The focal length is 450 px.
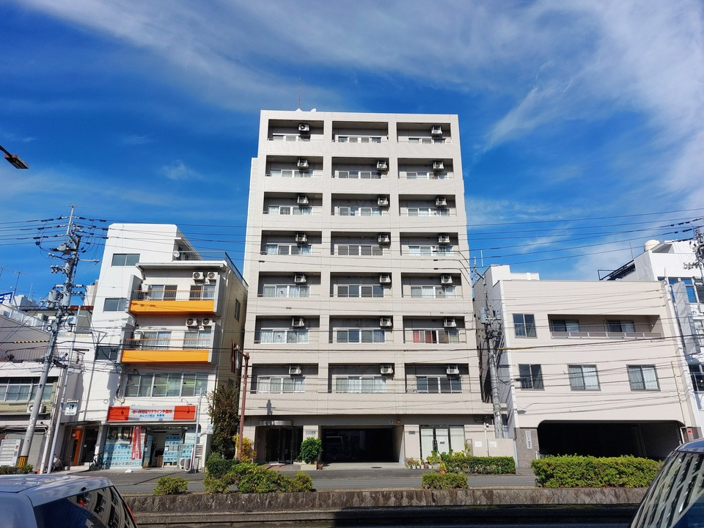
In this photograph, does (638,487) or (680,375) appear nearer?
(638,487)

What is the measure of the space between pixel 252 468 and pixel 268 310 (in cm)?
2239

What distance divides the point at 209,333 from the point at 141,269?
8.02 m

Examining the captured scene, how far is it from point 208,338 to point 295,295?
25.2 ft

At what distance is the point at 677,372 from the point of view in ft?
111

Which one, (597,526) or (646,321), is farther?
(646,321)

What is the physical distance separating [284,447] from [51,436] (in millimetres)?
16142

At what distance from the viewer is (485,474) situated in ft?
92.5

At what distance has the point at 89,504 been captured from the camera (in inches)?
138

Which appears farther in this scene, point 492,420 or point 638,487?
point 492,420

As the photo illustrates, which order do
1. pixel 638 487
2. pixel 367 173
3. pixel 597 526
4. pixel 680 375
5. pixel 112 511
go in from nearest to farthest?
pixel 112 511 < pixel 597 526 < pixel 638 487 < pixel 680 375 < pixel 367 173

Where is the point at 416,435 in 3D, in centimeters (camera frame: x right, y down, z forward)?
(486, 1298, 3419)

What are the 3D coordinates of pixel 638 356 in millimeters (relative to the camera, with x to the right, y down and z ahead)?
(21831, 7016, 34375)

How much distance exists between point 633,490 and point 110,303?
3637cm

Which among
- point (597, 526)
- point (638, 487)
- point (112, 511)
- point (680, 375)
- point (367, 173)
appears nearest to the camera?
point (112, 511)

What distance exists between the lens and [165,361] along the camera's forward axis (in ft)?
111

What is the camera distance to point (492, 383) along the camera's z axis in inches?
1350

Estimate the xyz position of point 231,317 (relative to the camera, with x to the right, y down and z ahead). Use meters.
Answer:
(-10.45, 4.61, 39.06)

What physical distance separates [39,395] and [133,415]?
21.7 ft

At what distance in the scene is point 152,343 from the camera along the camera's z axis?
115ft

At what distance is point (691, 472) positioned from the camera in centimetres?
333

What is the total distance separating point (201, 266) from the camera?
121ft

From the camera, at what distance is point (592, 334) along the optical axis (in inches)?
1403
